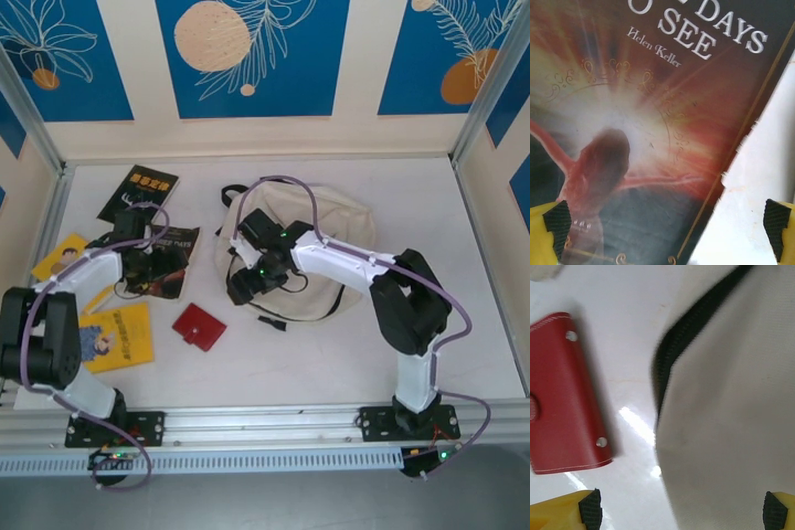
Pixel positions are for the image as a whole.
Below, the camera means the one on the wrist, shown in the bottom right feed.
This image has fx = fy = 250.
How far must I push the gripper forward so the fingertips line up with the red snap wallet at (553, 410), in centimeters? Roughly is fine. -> roughly 9 centimeters
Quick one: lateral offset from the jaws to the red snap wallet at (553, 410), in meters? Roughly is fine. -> left by 0.09 meters
